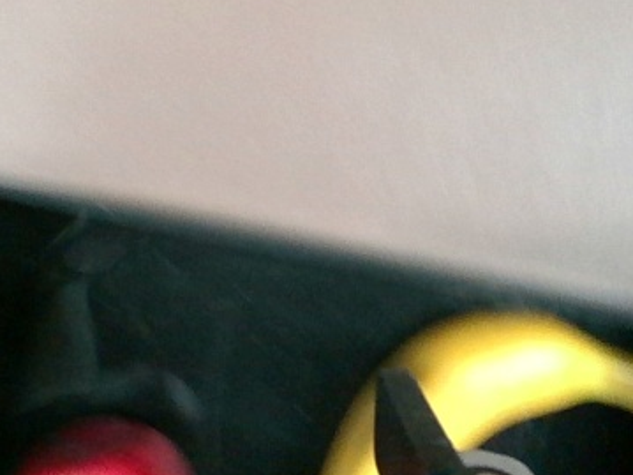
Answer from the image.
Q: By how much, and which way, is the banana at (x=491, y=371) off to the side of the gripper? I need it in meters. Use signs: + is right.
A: 0.120
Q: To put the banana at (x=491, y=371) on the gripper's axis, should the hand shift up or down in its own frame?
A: down
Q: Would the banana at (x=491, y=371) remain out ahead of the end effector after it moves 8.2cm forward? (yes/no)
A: yes
